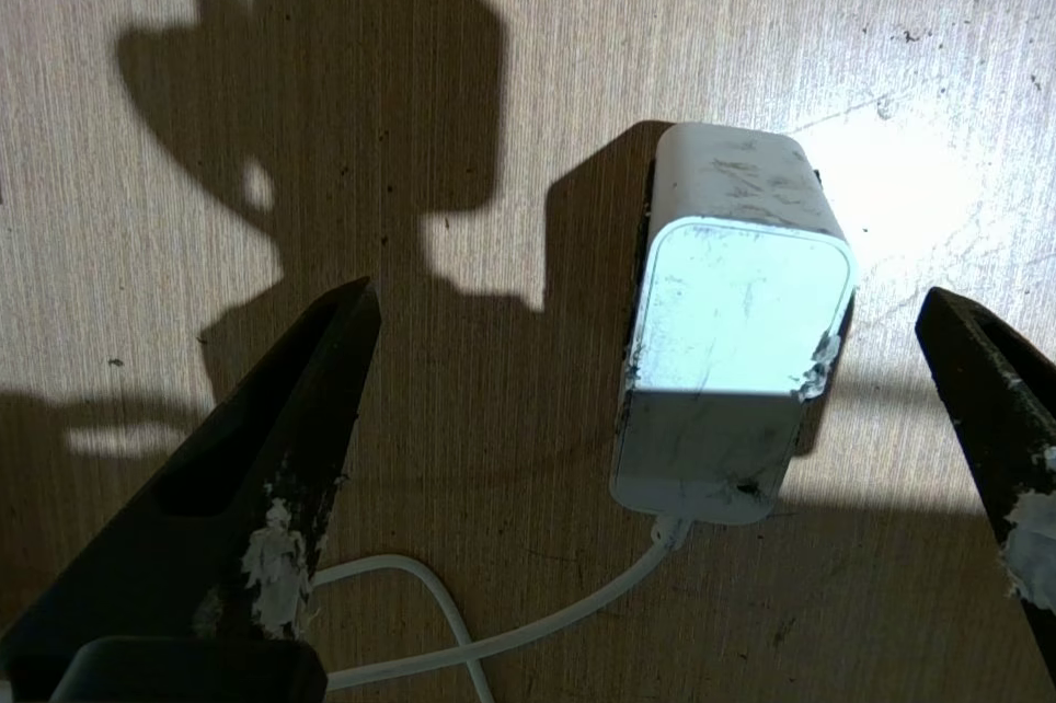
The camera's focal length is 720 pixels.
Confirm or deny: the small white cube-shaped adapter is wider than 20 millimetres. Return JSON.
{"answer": true}

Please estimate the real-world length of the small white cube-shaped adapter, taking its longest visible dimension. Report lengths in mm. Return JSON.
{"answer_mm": 73}

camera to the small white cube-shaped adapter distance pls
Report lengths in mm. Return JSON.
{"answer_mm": 106}

